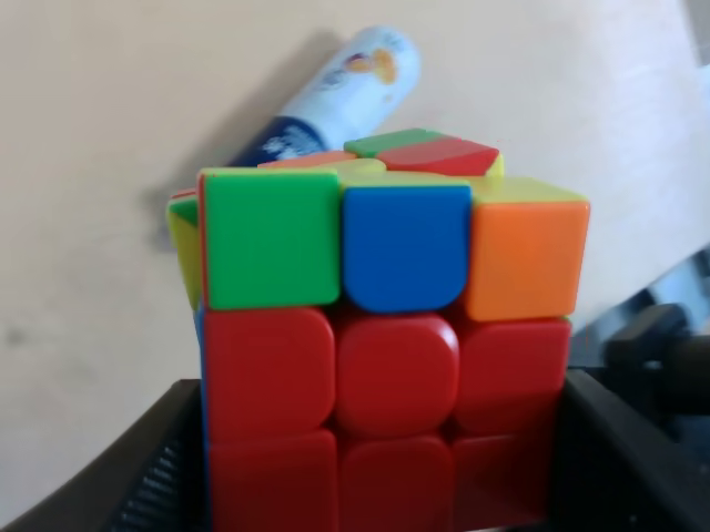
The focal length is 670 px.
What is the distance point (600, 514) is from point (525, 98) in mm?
522

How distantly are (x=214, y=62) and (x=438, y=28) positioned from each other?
0.193 m

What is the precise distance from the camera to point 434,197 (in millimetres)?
83

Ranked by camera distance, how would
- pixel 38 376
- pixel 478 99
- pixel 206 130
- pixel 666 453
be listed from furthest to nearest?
pixel 478 99 → pixel 206 130 → pixel 38 376 → pixel 666 453

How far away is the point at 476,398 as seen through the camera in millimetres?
92

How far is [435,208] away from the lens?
3.26 inches

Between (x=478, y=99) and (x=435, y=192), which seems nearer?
(x=435, y=192)

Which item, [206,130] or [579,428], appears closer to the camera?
[579,428]

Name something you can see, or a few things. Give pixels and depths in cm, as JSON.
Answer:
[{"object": "cube", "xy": [388, 278], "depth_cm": 8.4}]

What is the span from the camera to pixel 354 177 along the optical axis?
8.8 cm

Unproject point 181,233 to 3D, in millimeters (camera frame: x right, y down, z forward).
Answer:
(-25, -5, 95)

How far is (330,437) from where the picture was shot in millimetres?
87

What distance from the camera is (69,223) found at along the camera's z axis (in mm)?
341

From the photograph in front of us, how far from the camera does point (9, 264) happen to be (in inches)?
12.75

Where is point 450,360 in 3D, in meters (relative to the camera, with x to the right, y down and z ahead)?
(0.012, 0.012, 0.089)

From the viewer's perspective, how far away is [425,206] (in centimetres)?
8.2

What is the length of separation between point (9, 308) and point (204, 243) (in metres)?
0.285

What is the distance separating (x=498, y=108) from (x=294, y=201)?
49.1cm
